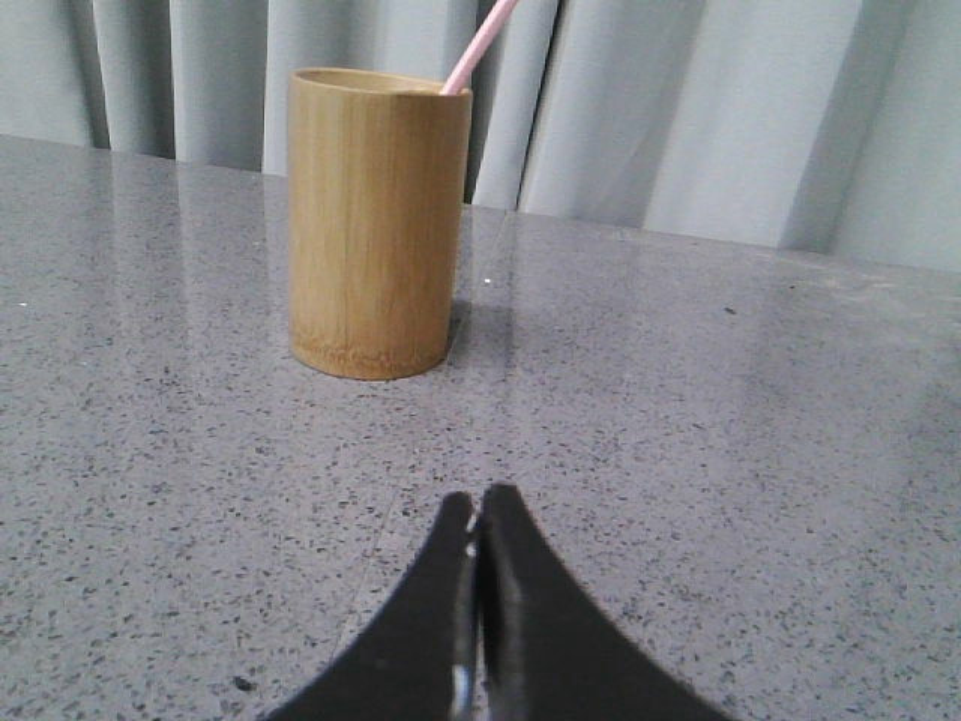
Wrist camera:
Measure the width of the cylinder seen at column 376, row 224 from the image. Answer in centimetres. 7.5 centimetres
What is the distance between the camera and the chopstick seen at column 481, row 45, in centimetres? 33.7 centimetres
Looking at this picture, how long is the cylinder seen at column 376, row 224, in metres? 0.147 metres
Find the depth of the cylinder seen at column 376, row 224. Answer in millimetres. 310 millimetres
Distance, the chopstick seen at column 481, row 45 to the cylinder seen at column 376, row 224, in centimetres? 10.0 centimetres
